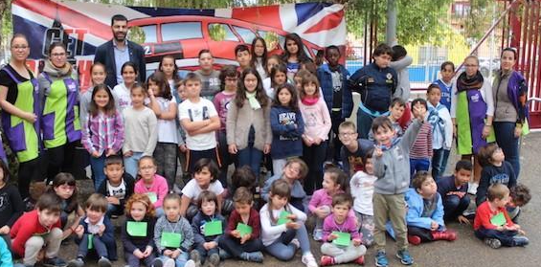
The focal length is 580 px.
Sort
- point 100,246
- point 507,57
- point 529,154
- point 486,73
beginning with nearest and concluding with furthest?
point 100,246, point 507,57, point 529,154, point 486,73

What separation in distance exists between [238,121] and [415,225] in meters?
1.88

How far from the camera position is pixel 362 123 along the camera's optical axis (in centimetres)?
627

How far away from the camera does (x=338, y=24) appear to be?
763 cm

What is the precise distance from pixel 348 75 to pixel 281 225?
246 cm

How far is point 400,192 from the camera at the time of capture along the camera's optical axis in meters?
4.56

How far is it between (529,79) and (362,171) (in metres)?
6.08

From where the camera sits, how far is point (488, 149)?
554 cm

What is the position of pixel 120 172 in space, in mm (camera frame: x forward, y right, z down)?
(4944, -1299, 339)

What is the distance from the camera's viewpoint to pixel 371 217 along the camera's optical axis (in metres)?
4.95

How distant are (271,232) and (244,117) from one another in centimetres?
134

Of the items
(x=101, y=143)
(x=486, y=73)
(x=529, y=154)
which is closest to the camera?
(x=101, y=143)

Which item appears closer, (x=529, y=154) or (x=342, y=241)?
(x=342, y=241)

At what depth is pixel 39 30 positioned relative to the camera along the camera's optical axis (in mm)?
6376

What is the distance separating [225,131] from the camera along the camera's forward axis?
574 centimetres

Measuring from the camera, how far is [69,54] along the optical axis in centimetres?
651

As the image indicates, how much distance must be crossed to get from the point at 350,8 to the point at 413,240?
4140 mm

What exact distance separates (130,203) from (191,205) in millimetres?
645

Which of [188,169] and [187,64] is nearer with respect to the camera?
[188,169]

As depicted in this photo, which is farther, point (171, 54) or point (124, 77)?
point (171, 54)

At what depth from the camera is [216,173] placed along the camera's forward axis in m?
5.10

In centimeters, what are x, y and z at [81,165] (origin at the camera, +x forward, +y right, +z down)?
(549, -181, 30)

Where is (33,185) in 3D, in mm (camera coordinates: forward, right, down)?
(5664, -2360, 514)
